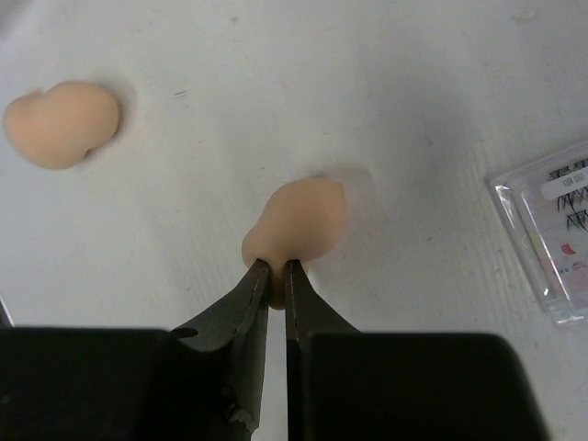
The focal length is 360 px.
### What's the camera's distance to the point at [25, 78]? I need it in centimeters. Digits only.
22

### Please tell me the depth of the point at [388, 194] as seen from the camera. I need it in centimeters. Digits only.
16

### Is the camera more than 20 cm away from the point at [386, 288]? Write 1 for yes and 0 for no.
0

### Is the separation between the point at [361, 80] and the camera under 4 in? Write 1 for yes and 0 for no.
0

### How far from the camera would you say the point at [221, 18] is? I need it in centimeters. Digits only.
17

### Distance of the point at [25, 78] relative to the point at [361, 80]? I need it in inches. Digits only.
8

